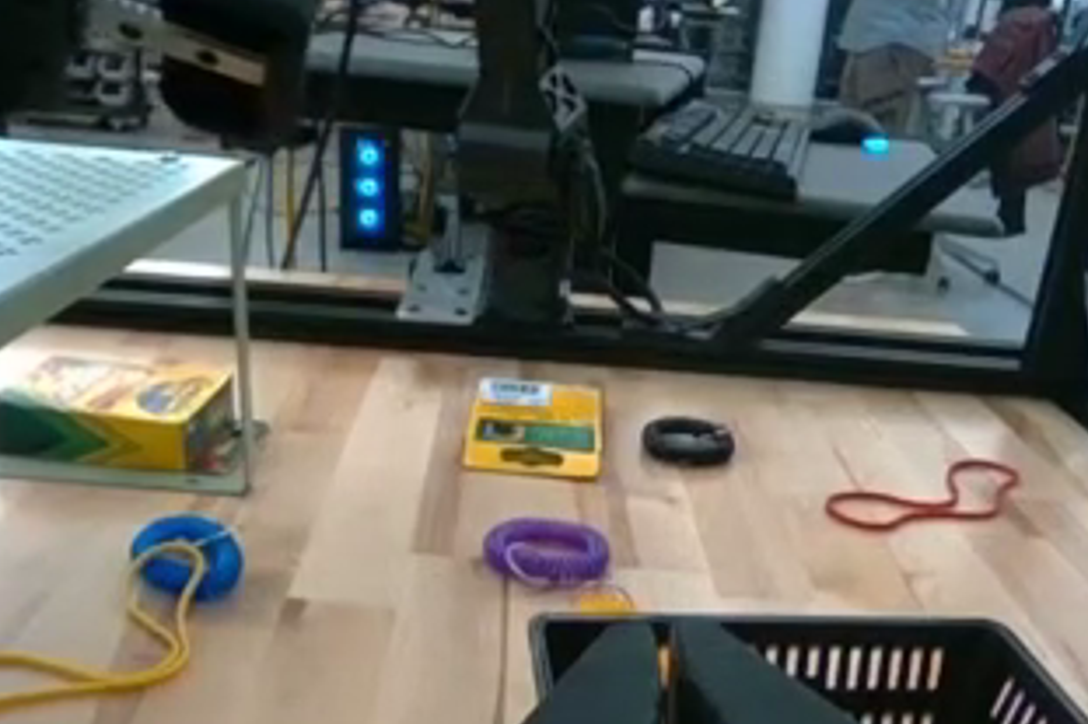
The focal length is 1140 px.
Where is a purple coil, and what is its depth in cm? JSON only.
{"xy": [547, 554], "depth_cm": 49.9}
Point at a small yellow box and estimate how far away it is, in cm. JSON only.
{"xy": [99, 414], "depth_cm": 54.4}
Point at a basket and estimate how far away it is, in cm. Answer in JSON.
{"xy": [946, 687], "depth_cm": 37.3}
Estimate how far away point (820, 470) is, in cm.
62.9
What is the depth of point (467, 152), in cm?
68.9
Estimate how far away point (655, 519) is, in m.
0.552
